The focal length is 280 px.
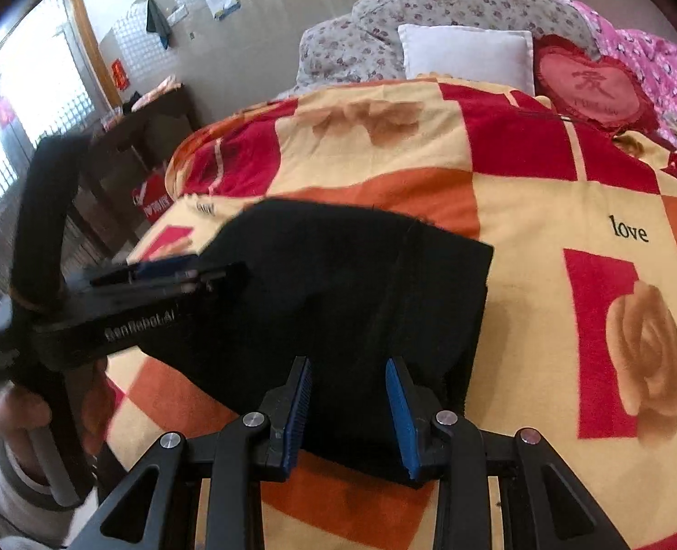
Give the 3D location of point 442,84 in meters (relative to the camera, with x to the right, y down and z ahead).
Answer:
(0.179, -0.338, 0.389)

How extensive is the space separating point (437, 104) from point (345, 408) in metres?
0.323

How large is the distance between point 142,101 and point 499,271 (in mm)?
1905

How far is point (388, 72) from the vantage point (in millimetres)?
706

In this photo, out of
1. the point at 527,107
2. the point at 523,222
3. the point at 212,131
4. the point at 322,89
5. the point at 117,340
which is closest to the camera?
the point at 117,340

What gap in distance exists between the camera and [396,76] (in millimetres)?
697

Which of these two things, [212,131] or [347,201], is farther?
[212,131]

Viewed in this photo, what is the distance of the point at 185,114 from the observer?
1.379 m

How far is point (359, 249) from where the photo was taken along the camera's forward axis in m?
0.158

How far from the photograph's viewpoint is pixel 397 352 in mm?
127

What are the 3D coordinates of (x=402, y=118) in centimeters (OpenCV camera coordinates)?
(7.4, -18.5, 28.8)

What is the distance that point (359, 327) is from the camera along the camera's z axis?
5.55 inches

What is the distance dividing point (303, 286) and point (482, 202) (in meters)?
0.190

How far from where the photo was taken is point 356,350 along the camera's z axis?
13.5 cm

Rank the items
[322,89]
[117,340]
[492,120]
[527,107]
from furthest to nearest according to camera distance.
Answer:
[322,89] > [527,107] > [492,120] > [117,340]

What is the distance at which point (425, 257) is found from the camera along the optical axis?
149 mm

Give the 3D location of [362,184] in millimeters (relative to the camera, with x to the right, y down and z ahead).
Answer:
(25, -97, 290)

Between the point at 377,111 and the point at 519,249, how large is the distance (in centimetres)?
22.9

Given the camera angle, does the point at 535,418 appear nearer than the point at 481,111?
Yes

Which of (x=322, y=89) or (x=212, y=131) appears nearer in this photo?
(x=322, y=89)

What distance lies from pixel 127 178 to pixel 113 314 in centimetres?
242.4

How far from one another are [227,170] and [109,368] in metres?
0.344

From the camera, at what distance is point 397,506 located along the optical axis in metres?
0.107
